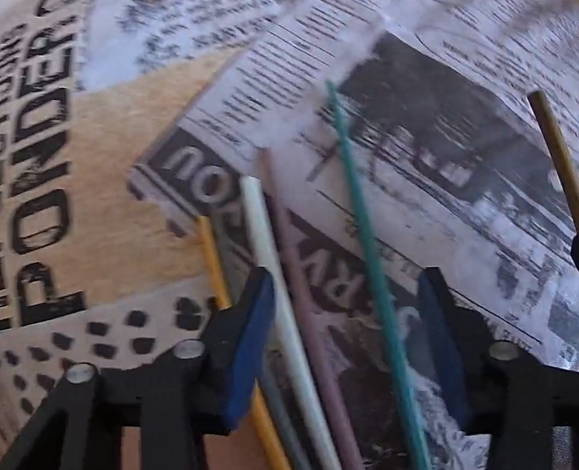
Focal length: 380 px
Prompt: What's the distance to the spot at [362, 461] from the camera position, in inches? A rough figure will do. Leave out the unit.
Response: 5

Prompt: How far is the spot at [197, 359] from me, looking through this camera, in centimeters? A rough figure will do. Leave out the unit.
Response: 8

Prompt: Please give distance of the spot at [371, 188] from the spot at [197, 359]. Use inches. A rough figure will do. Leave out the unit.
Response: 4

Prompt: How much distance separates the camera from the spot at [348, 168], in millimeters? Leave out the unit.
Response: 157

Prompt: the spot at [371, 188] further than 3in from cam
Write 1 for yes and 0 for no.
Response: 1

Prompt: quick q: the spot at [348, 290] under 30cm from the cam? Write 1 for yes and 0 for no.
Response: 1

